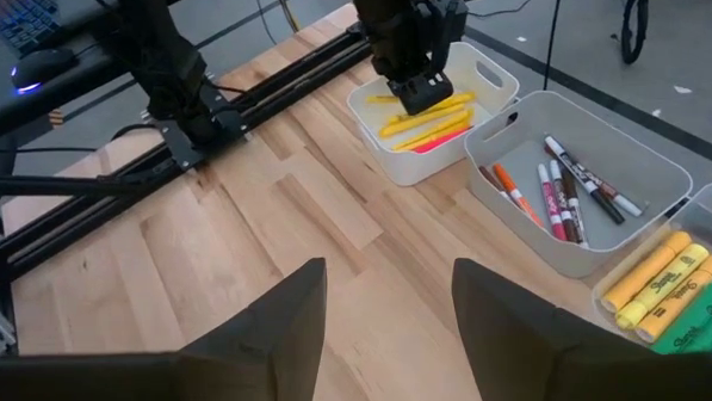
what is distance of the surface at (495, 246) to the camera 454 millimetres.
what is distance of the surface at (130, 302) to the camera 508 millimetres.
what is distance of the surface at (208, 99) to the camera 668 millimetres.
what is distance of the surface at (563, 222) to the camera 443 millimetres.
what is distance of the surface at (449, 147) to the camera 493 millimetres.
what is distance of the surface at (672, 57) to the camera 1662 millimetres.
